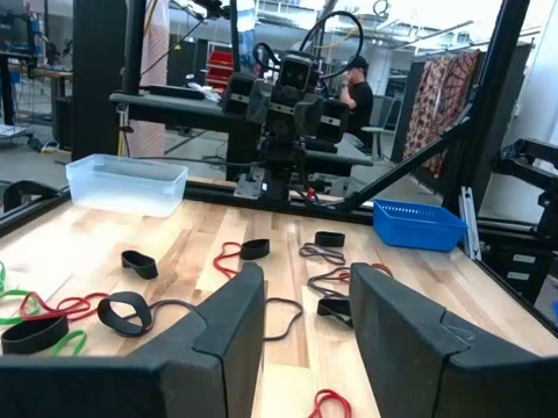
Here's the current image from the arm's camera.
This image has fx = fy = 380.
I want to know how far the spot at column 11, row 226 is from the camera.

50.7cm, roughly.

I want to know how far the spot at column 259, row 303 is from the camera.

8.8cm, roughly.

I want to know how far the spot at column 513, row 297 is from the camera.

54.9cm, roughly.

I want to know how far the spot at column 52, row 70 is from the camera.

381.2cm, roughly.

I want to know how far the spot at column 143, row 211 is from the camera.

63.7cm, roughly.

I want to know how far the spot at column 213, row 240 is from the camera.

58.4cm, roughly.

Along the viewing direction, how far away is the spot at column 81, row 20?

It's 178.6cm away.

In the actual world, the spot at column 11, row 226 is how far from the spot at column 81, row 20?

They're about 168.4cm apart.

